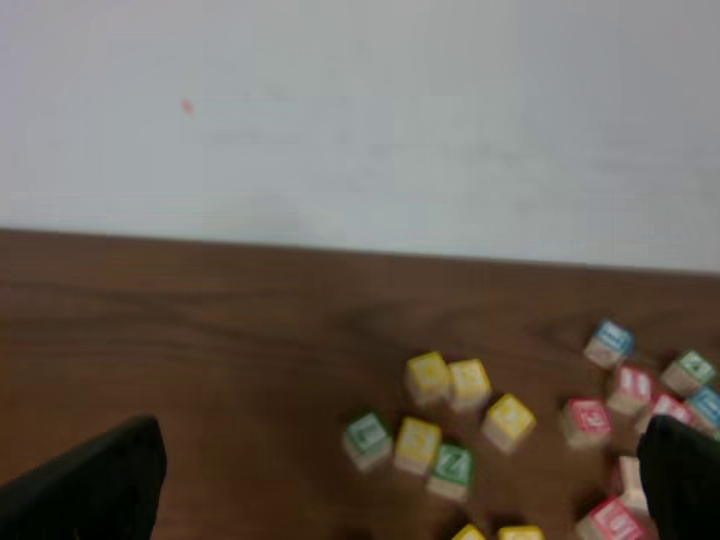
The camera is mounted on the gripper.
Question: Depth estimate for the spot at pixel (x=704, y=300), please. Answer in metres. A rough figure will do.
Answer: 0.54 metres, roughly.

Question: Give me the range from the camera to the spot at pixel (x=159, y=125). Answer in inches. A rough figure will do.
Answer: The depth is 19 inches.

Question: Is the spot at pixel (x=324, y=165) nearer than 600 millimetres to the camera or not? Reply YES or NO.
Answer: YES.

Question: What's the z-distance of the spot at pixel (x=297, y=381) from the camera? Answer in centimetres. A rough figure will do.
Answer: 45 centimetres, roughly.

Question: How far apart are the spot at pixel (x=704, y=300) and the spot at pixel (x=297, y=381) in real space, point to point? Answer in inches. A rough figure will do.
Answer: Just about 19 inches.

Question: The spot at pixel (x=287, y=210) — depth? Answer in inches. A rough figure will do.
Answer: The camera is 21 inches from the spot at pixel (x=287, y=210).

